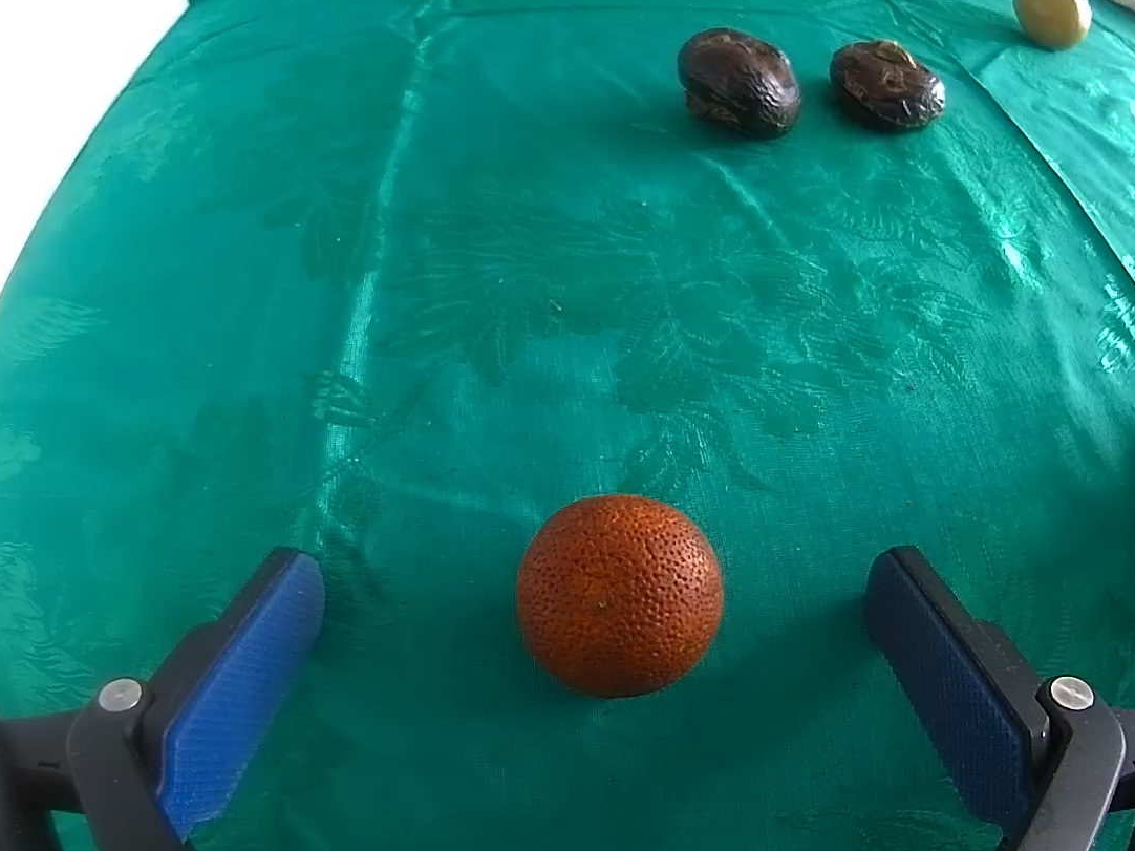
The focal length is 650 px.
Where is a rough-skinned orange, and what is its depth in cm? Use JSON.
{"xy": [619, 596], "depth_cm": 8.6}
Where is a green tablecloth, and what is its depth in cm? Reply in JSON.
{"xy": [496, 266], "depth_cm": 15.9}
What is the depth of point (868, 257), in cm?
16.1
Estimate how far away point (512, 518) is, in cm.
12.0
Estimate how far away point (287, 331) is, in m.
0.148
